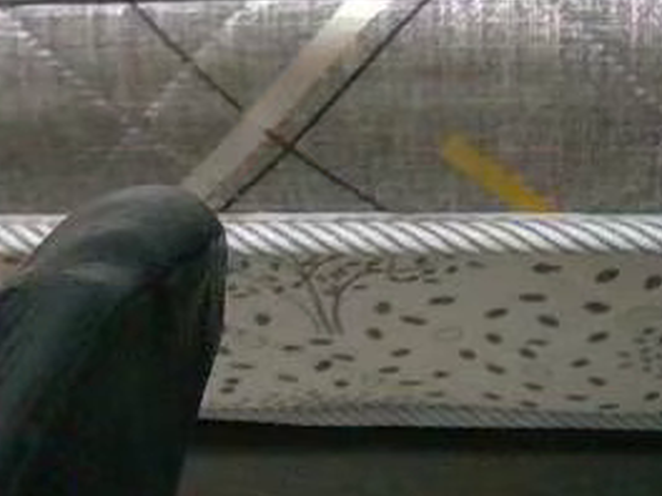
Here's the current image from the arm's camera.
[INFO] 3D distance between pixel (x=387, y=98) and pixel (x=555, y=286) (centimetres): 7.4
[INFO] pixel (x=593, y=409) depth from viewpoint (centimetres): 34.9
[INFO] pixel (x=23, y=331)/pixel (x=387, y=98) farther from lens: pixel (x=387, y=98)
